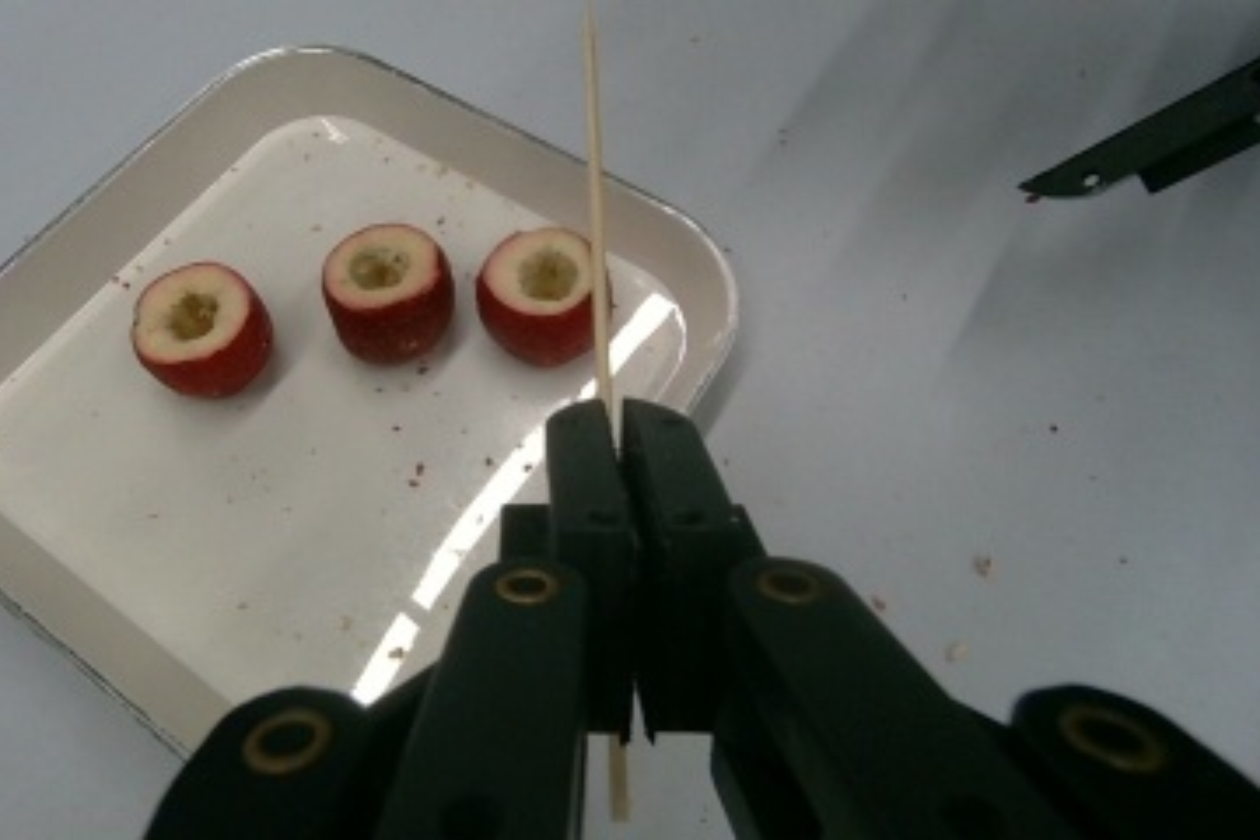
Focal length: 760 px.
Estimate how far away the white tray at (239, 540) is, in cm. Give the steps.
Actual size ≈ 15.0 cm
Edges: (56, 642), (496, 124)
Apparent size = √((496 - 56)² + (642 - 124)²) = 680 px
Distance = focal length × actual size / apparent size = 760 × 15.0 / 680 = 16.8 cm
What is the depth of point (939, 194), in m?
0.201
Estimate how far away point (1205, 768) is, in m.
0.052
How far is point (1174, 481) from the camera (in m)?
0.167
